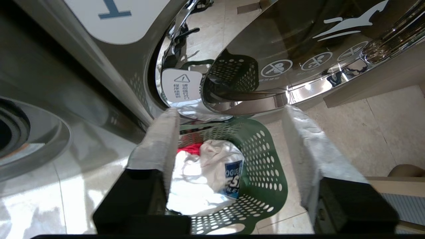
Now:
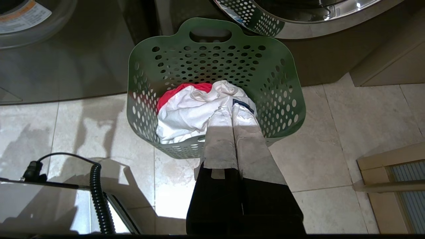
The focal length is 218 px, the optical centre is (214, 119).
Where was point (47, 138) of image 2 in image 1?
[59, 217]
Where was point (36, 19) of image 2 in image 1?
[31, 150]
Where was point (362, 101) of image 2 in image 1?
[335, 121]
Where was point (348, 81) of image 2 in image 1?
[322, 104]
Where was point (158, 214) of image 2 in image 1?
out of view
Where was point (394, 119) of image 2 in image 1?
[363, 133]
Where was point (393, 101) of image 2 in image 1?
[361, 115]
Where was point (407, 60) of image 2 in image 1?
[369, 91]
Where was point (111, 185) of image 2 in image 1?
out of view
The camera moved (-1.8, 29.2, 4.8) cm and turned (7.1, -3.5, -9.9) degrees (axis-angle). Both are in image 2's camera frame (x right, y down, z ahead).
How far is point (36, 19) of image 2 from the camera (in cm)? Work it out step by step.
In image 1: (31, 150)
Lens distortion: small
Corrected for the turn = (31, 150) rotated by (-7.1, 3.5, 9.9) degrees = (45, 146)
Shift in y = 146 − 19 = 127 px
Pixels from centre = 146 − 119 = 27 px
Depth = (focal length × move down − pixels from centre × move ahead) / shift = (218 × 29.2 − 27 × 4.8) / 127 = (6365.6 − 129.6) / 127 = 6236 / 127 = 49.1 cm
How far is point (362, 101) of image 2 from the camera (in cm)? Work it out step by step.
In image 1: (335, 121)
Lens distortion: small
Corrected for the turn = (335, 121) rotated by (-7.1, 3.5, 9.9) degrees = (350, 172)
Shift in y = 172 − 101 = 71 px
Pixels from centre = 172 − 119 = 53 px
Depth = (focal length × move down − pixels from centre × move ahead) / shift = (218 × 29.2 − 53 × 4.8) / 71 = (6365.6 − 254.4) / 71 = 6111.2 / 71 = 86.1 cm
